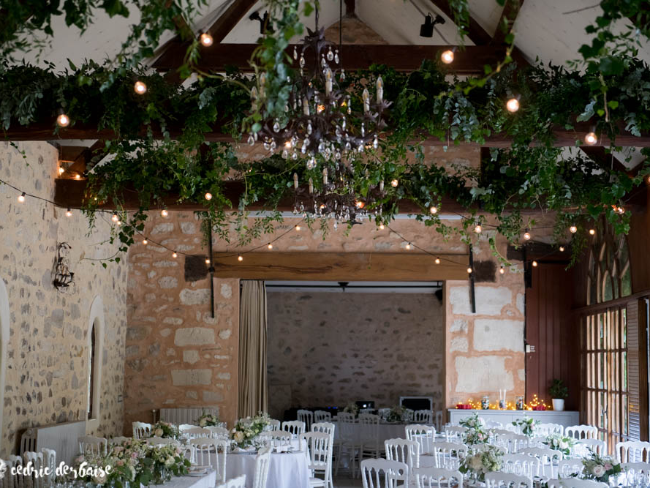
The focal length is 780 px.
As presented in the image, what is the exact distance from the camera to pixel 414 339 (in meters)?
14.5

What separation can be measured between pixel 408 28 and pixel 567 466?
5807mm

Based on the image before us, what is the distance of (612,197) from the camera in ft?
16.9

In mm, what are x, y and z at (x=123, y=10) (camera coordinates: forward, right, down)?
(2662, -686, -793)

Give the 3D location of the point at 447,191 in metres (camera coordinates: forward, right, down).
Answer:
(7.77, 1.23, -0.53)

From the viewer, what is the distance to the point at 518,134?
4.92 metres

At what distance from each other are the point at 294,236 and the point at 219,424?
9.03 feet

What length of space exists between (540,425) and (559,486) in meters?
4.44

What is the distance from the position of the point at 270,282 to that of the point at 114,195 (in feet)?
22.3

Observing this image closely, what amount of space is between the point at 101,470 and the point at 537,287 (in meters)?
7.37

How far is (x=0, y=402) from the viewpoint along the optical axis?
22.6ft

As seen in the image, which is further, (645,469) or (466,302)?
(466,302)

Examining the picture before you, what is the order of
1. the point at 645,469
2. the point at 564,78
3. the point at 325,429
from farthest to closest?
1. the point at 325,429
2. the point at 645,469
3. the point at 564,78

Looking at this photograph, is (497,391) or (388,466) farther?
(497,391)

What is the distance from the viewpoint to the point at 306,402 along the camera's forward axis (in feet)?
47.4

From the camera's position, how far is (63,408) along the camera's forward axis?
849 cm

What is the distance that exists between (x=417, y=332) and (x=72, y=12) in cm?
1222

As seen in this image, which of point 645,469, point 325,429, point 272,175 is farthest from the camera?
point 325,429

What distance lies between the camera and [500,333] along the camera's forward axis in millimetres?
10721

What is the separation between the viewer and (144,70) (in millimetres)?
5153

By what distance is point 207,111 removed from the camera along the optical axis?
4965mm

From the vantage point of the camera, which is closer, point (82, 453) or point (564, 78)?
point (564, 78)

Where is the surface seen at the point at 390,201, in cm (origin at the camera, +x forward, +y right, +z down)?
(790, 67, -43)
